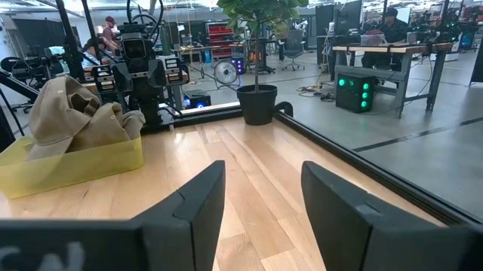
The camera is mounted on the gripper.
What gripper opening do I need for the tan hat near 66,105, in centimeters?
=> 9.5
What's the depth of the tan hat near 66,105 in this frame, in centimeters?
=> 45.3
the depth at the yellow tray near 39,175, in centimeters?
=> 44.8
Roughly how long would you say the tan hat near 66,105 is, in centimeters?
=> 17.1
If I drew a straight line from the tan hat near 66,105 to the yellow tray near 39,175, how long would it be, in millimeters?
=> 139
